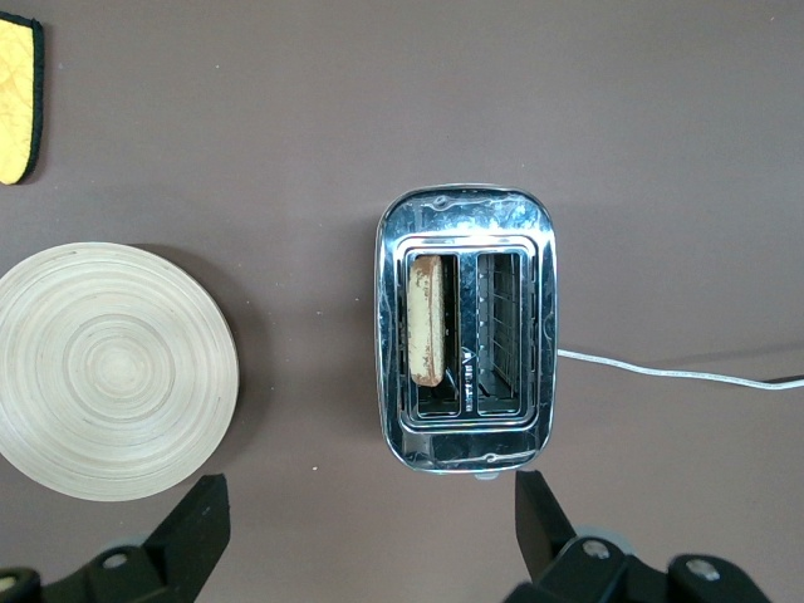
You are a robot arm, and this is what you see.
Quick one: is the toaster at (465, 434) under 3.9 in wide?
No
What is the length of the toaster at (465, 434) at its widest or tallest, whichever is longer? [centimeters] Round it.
Around 24 cm long.
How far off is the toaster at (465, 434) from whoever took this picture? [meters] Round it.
It's roughly 0.42 m from the lens.
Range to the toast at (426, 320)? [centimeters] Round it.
41 cm.
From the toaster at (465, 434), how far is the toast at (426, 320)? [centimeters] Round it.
It's about 10 cm.
